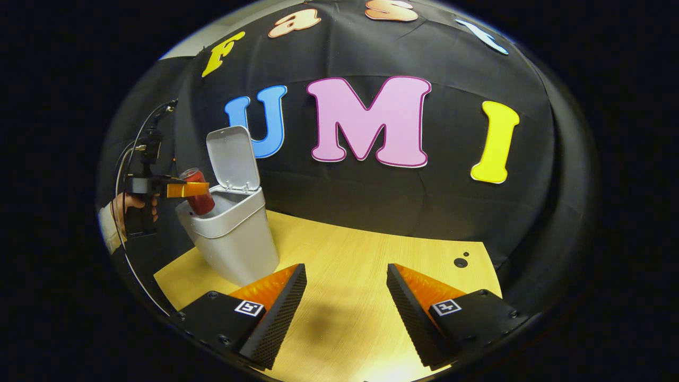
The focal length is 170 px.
For the log: distance between pixel x=304, y=117 and the table at pixel x=371, y=265?
=> 599 mm
Using depth, how far is pixel x=260, y=303 from the bin at pixel x=233, y=234?
=> 316 mm
Along the viewing direction, how far away is the table at pixel x=371, y=265?
=> 521 mm
Say the depth of the bin at pixel x=233, y=234.
=> 323 mm
